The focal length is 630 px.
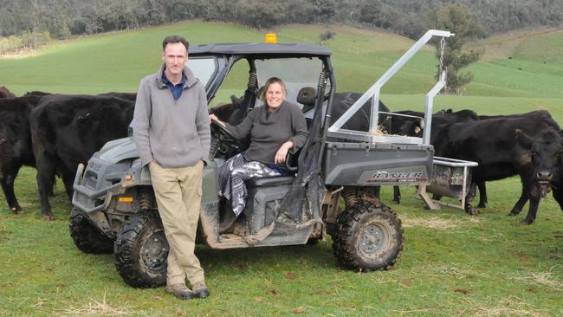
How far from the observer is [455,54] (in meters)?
62.1

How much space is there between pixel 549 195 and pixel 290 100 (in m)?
7.27

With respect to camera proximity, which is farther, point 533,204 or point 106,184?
point 533,204

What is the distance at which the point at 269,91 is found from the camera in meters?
6.03

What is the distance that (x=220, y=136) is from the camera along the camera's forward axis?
604 cm

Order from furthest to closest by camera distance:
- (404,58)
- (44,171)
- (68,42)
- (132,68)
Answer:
(68,42) → (132,68) → (44,171) → (404,58)

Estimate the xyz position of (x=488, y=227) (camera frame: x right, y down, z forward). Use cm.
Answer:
(298, 99, 910)

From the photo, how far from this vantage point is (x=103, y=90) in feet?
131

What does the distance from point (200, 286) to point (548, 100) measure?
37578 mm

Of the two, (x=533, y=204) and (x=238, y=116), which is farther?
(x=533, y=204)

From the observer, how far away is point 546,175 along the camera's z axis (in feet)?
23.5

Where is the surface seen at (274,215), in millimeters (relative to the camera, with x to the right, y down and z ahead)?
(-68, 528, 5895)

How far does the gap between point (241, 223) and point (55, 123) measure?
4.03 metres

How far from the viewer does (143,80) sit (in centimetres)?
520

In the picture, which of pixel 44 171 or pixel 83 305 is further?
pixel 44 171

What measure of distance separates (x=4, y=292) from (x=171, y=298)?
1425mm

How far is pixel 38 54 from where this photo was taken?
2852 inches

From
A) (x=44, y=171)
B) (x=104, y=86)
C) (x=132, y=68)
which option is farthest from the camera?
(x=132, y=68)

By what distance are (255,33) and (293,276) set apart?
66.4 m

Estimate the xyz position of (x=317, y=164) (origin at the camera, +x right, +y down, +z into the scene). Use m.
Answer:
(0.34, 0.06, 5.99)

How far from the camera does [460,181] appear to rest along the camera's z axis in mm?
8305

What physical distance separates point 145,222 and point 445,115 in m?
8.42

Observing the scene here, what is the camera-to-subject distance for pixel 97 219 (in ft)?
19.0
